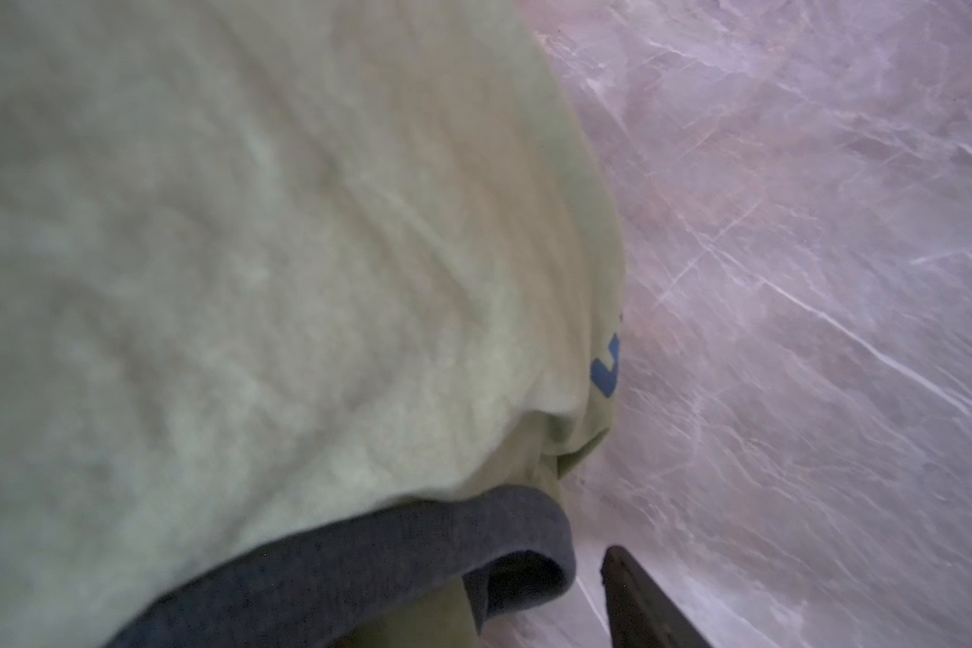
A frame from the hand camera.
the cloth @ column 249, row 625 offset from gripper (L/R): 0.031 metres left
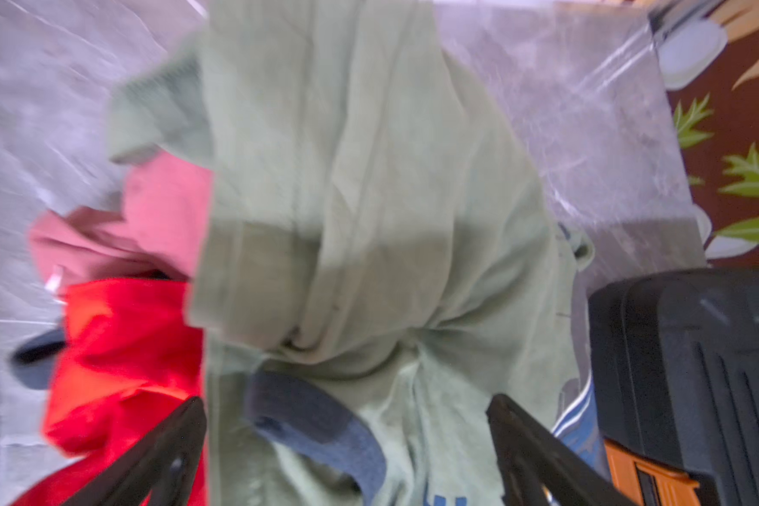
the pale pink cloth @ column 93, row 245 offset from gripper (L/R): 0.125 metres left
